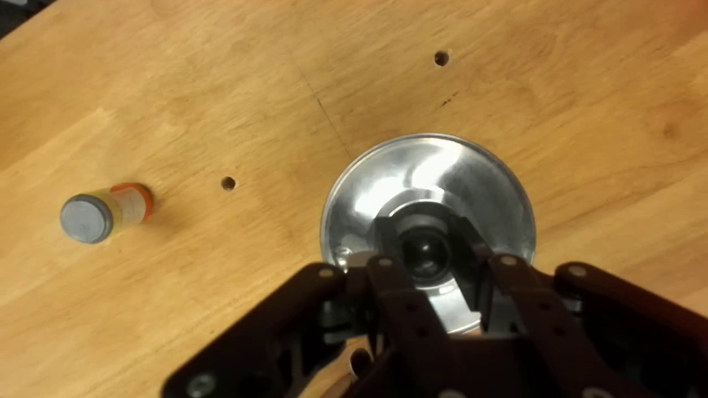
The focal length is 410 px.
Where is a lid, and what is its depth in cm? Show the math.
Location: (84, 216)
Edge pixels: (78, 240), (95, 197)
Size in pixels = √((95 − 78)² + (240 − 197)²) = 46 px
Actual size ≈ 2.6 cm
Distance from the camera = focal length × actual size / size in pixels = 410 × 2.6 / 46 = 23.2 cm
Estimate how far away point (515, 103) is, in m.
0.251
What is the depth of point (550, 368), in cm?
7.7
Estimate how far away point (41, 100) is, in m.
0.263
